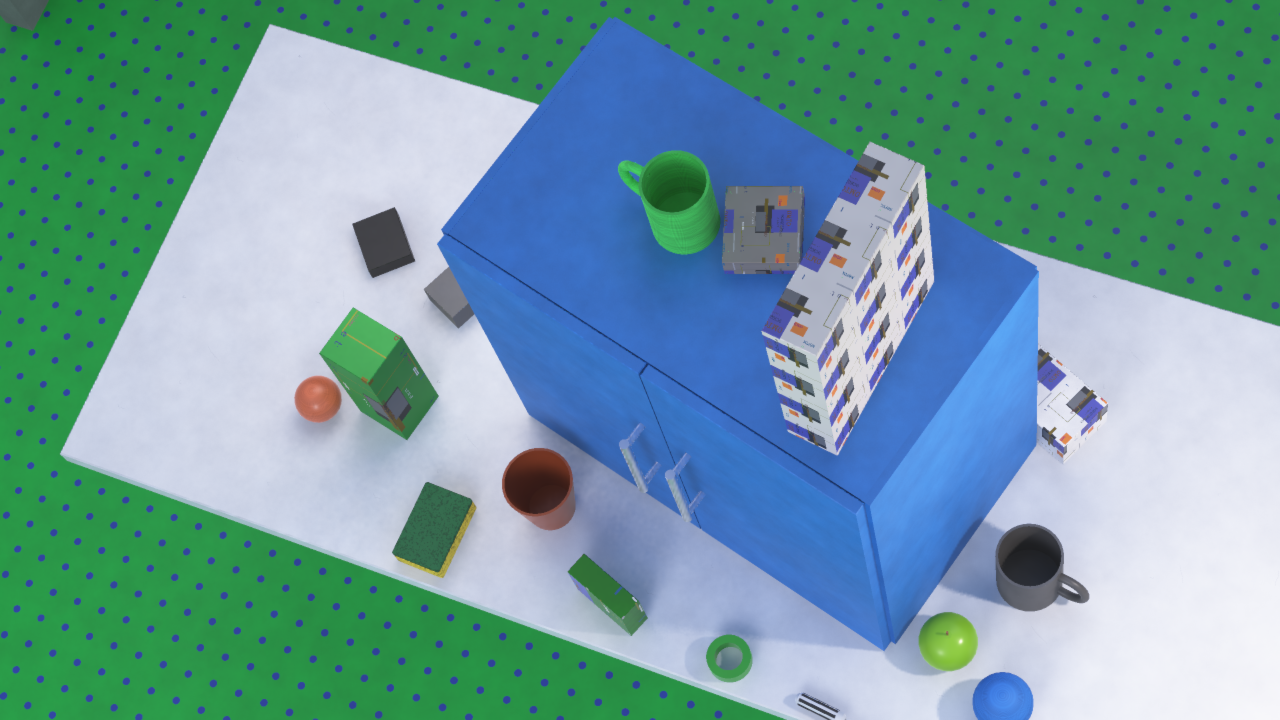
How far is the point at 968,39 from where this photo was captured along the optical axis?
3.768 m

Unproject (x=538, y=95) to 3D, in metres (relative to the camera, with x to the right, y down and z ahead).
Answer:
(-0.157, -0.409, 3.840)

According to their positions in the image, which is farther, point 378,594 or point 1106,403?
point 378,594

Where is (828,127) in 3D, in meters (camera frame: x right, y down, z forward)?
(0.284, -0.351, 3.748)

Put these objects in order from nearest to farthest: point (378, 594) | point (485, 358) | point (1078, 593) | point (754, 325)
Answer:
point (754, 325)
point (1078, 593)
point (485, 358)
point (378, 594)

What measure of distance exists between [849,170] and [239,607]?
149.0cm

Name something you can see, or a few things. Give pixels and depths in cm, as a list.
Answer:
- box (851,298): 214.1 cm
- mug (1033,569): 280.6 cm

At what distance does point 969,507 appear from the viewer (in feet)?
8.966

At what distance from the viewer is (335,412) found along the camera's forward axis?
9.761 ft

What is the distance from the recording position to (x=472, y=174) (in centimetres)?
309.6

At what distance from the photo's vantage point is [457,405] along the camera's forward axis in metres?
2.985

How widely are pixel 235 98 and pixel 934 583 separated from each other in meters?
1.102

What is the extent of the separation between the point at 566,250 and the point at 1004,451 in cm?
57.6

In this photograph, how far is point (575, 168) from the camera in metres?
2.508

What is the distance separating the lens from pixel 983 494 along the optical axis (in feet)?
9.052

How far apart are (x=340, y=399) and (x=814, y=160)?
77.4cm

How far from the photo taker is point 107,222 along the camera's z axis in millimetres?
3867

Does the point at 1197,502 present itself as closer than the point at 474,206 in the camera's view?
No
